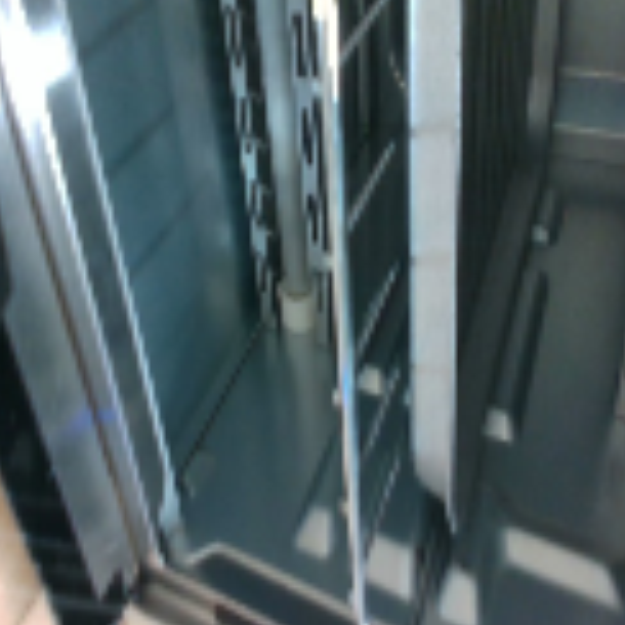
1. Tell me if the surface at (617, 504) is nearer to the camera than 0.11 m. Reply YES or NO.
NO
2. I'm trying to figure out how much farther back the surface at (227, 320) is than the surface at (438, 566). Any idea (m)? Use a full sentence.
The depth gap between the surface at (438, 566) and the farther surface at (227, 320) is 0.047 m.
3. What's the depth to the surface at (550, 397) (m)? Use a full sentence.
The distance from the camera to the surface at (550, 397) is 0.222 m.
